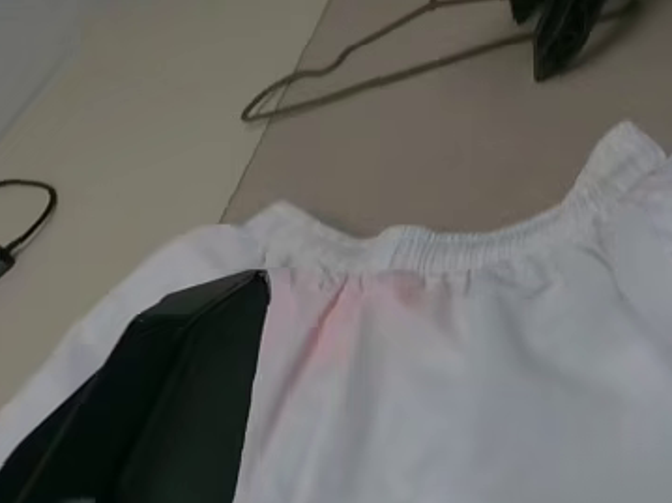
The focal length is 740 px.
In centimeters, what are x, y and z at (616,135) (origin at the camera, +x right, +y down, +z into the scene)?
(11.8, -4.9, 29.8)

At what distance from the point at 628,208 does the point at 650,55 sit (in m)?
0.132

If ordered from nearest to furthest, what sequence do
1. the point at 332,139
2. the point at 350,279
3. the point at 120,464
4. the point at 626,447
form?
the point at 120,464
the point at 626,447
the point at 350,279
the point at 332,139

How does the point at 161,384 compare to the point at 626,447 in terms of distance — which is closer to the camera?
the point at 161,384

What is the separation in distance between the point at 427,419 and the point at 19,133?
62.6cm

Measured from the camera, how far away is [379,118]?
1.506 ft

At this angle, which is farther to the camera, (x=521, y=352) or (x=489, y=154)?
(x=489, y=154)

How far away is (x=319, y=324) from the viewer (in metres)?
0.337

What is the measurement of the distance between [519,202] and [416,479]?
148 millimetres

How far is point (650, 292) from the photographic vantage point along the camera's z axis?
0.261 m

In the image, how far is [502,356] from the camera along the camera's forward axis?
0.918ft

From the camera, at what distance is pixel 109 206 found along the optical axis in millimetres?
563

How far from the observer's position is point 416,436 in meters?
0.276

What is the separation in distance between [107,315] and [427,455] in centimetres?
21.9

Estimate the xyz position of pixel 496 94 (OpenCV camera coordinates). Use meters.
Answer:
(0.091, -0.090, 0.412)

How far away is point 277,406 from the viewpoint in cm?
31.7

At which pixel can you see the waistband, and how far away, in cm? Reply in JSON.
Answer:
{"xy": [461, 245], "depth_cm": 32.9}

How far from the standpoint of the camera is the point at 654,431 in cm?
23.3
